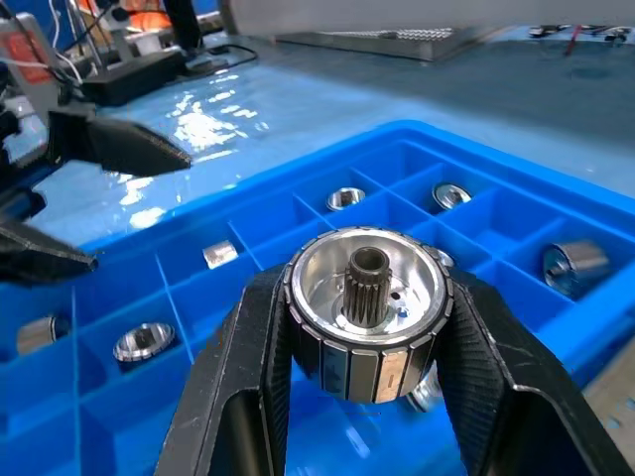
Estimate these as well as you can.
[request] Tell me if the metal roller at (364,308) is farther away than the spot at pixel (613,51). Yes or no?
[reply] no
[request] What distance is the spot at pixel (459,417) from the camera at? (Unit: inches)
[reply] 2.8
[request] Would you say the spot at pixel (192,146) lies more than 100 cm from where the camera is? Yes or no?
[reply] no
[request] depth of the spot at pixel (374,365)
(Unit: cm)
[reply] 7.2
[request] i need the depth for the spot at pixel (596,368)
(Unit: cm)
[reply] 15.2
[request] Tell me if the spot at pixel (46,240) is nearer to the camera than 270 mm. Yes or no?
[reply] yes
